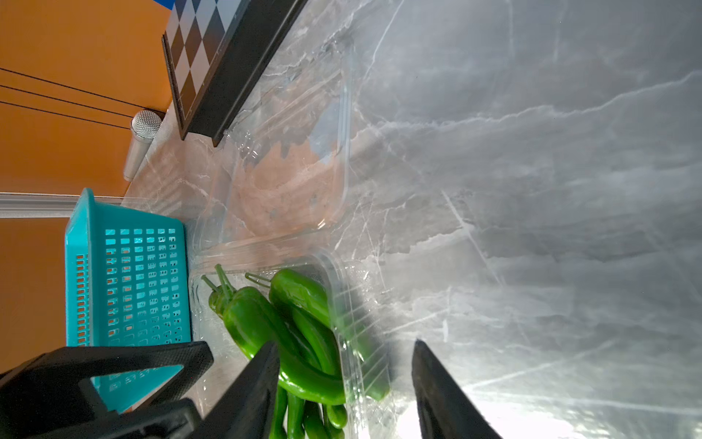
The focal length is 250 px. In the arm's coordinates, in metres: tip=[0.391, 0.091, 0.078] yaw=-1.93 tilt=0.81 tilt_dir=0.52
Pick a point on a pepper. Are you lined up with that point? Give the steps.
Pepper: at (308, 383)
Where the gripper would land if lowered straight down: (416, 307)
Gap right in the picture ≈ -0.052 m
Gap up in the picture ≈ -0.044 m
Picture right, in the arm's axes = (cos(yaw), sin(yaw)) = (cos(-1.93), sin(-1.93)) = (-0.352, -0.936)
Picture up, in the arm's axes = (-sin(yaw), cos(yaw)) = (0.936, -0.352)
Move = gap right · picture right + gap up · picture up = -0.052 · (-0.352, -0.936) + (-0.044) · (0.936, -0.352) = (-0.023, 0.064) m
Target = tip + move = (0.391, 0.091) + (-0.023, 0.064) = (0.368, 0.155) m
Distance to move = √((-0.023)² + 0.064²) = 0.068 m
Lined up (within 0.02 m)? 0.068 ≥ 0.02, so no
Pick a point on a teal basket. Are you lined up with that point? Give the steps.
Teal basket: at (128, 307)
Where the gripper would land if lowered straight down: (416, 307)
Gap right in the picture ≈ -0.331 m
Gap up in the picture ≈ -0.052 m
Picture right, in the arm's axes = (cos(yaw), sin(yaw)) = (cos(-1.93), sin(-1.93)) = (-0.352, -0.936)
Picture up, in the arm's axes = (-sin(yaw), cos(yaw)) = (0.936, -0.352)
Move = gap right · picture right + gap up · picture up = -0.331 · (-0.352, -0.936) + (-0.052) · (0.936, -0.352) = (0.068, 0.328) m
Target = tip + move = (0.391, 0.091) + (0.068, 0.328) = (0.459, 0.419) m
Distance to move = √(0.068² + 0.328²) = 0.335 m
Lined up (within 0.02 m)? 0.335 ≥ 0.02, so no
